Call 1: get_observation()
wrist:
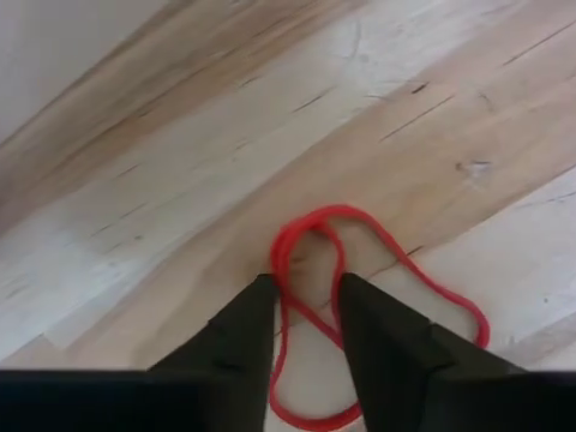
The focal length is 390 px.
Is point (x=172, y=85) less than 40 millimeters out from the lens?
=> no
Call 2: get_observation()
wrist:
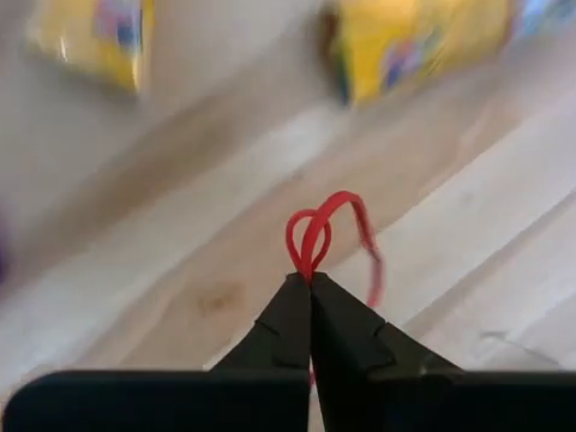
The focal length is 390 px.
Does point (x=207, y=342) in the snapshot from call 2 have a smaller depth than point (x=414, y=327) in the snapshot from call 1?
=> no
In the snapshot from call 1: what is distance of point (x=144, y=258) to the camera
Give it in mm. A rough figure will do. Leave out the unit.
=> 96
